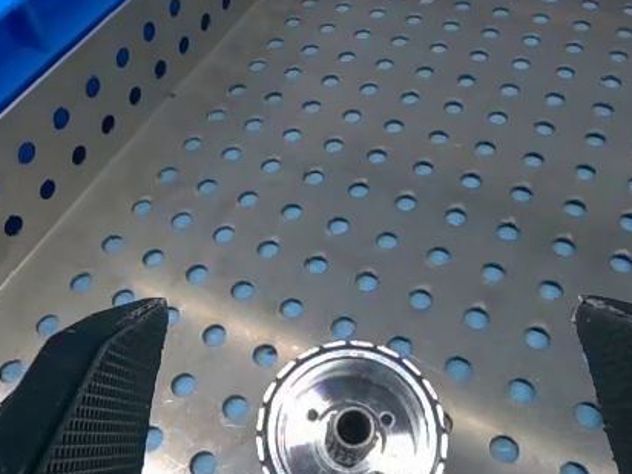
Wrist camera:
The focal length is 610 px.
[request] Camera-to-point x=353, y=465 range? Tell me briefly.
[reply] Somewhere near 14.8 cm.
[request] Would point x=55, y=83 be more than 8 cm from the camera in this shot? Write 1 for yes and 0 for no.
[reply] 1
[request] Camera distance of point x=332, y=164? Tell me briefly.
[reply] Around 22.4 cm.
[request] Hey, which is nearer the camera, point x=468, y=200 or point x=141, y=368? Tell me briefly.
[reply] Going with point x=141, y=368.
